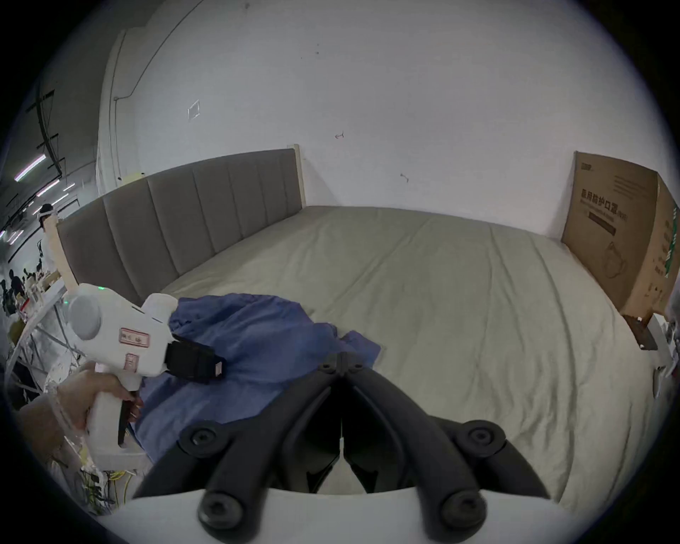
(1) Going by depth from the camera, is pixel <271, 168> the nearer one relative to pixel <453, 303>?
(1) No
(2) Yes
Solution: (1)
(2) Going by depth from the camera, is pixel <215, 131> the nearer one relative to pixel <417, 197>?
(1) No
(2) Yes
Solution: (1)
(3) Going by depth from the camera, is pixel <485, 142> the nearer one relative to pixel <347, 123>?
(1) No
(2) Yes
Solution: (2)
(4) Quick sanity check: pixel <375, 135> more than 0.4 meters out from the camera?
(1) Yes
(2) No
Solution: (1)
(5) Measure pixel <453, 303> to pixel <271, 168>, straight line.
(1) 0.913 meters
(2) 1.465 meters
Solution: (1)
